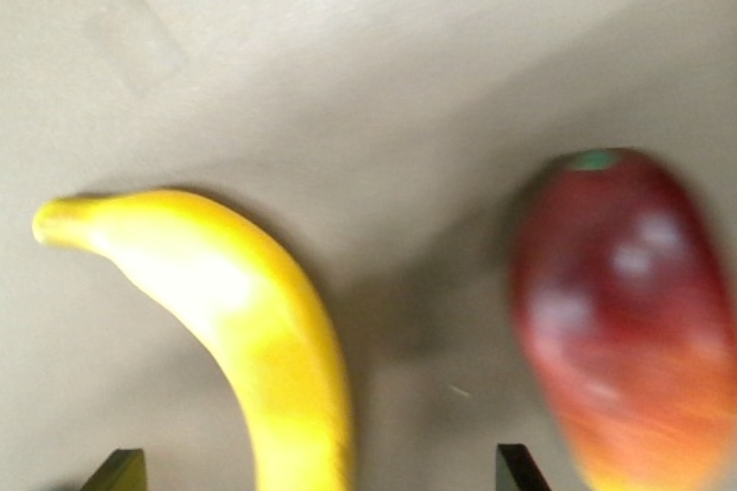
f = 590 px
the banana at pixel (199,259) axial distance ahead of gripper ... 21 mm.
lateral correction for the banana at pixel (199,259) ... Left 39 mm.
